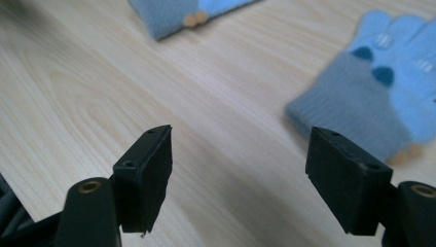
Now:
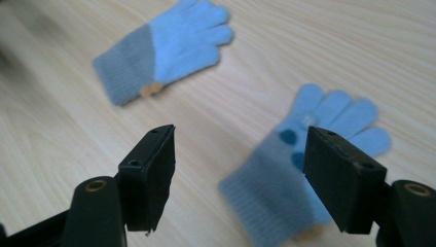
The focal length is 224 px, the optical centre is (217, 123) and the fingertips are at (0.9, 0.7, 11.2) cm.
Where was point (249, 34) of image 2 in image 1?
out of view
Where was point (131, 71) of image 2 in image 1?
[172, 2]
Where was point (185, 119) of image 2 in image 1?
[235, 51]
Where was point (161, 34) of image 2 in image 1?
out of view
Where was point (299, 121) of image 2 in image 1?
[372, 40]
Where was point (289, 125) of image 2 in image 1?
[360, 44]
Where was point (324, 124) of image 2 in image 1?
[400, 43]
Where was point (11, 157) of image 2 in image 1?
[29, 98]
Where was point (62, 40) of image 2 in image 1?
out of view
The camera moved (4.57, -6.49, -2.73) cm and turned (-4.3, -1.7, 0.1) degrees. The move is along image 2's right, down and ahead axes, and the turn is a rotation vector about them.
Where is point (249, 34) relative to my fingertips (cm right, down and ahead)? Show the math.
Same point in image 1: out of view, so can't triangulate
Estimated depth ≈ 21.2 cm
Right of the camera = (x - centre x) · depth / focal length = (249 - 217) · 21.2 / 224 = 3.0 cm
Down from the camera = (y - centre y) · depth / focal length = (34 - 123) · 21.2 / 224 = -8.4 cm
From the fingertips = (right, down, depth) - fingertips = (3.0, -8.4, 21.2) - (0.9, 0.7, 11.2) = (2.1, -9.1, 10.0) cm
Between the fingers? no
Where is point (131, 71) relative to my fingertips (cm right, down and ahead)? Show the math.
Same point in image 1: (172, 2)
Lens distortion: small
Corrected for the turn = (172, 2) rotated by (4.3, 1.7, -0.1) degrees = (177, -20)
Disparity in y = -20 - 71 = -91 px
Pixels from centre = -20 - 123 = -143 px
Depth = (focal length · move down - pixels from centre · move ahead) / disparity = (224 · (-6.49) - (-143) · (-2.73)) / (-91) = (-1453.76 - 390.39) / (-91) = -1844.15 / (-91) = 20.3 cm
Right of the camera = (x - centre x) · depth / focal length = (131 - 217) · 20.3 / 224 = -7.8 cm
Down from the camera = (y - centre y) · depth / focal length = (71 - 123) · 20.3 / 224 = -4.7 cm
From the fingertips = (right, down, depth) - fingertips = (-7.8, -4.7, 20.3) - (0.9, 0.7, 11.2) = (-8.7, -5.4, 9.1) cm
Between the fingers? no
